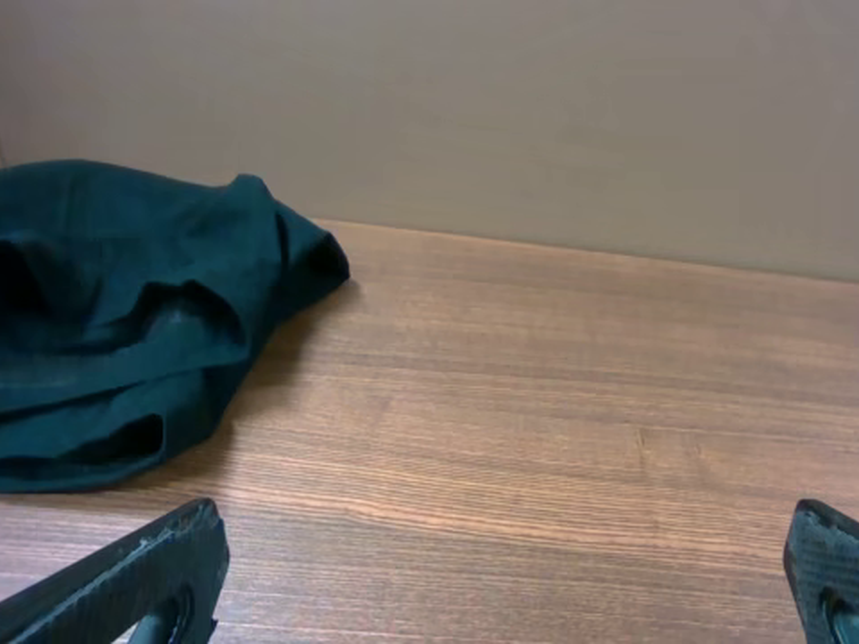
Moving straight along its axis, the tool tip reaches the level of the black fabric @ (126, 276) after 28.8 cm.
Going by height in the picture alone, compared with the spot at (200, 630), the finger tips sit higher.
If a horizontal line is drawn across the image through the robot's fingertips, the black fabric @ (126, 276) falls above it.
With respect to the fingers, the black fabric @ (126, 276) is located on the left.
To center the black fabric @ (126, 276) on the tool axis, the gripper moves 25.8 cm left and 6.9 cm down.
